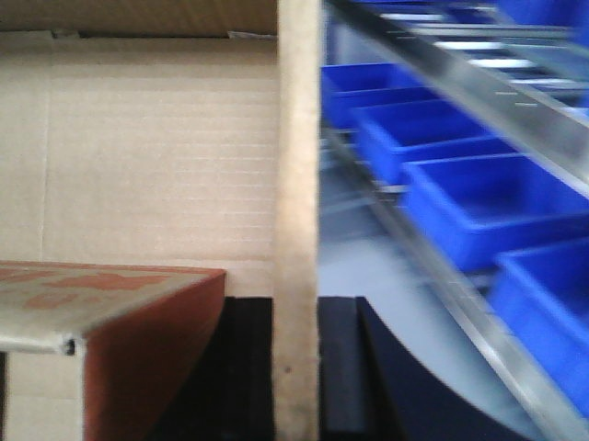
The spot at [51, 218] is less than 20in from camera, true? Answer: yes
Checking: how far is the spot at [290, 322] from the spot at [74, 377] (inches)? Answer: about 3.7in
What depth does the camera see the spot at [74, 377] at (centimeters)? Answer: about 13.8cm
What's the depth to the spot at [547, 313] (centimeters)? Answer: about 94.5cm
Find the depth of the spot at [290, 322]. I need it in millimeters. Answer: about 80mm
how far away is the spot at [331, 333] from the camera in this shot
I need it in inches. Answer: about 3.6in
